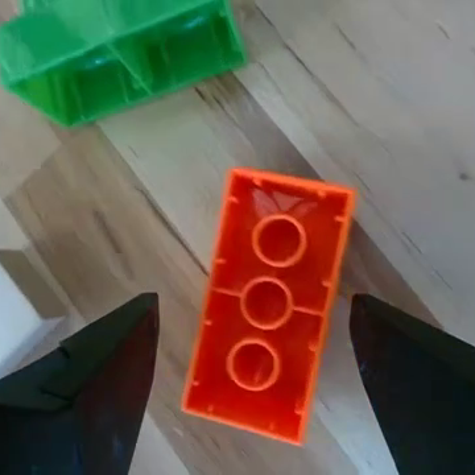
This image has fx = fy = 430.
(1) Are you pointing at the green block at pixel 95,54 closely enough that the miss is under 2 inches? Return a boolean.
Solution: false
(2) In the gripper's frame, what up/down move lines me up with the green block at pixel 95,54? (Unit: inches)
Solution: 2.5 inches up
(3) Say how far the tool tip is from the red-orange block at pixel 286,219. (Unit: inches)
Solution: approx. 1.0 inches
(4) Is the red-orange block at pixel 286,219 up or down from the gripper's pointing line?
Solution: up
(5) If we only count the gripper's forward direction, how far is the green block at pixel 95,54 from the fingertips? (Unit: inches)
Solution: approx. 1.0 inches
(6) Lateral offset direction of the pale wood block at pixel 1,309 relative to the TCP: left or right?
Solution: left
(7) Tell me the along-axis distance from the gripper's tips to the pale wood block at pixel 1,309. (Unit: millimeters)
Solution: approx. 19 millimeters
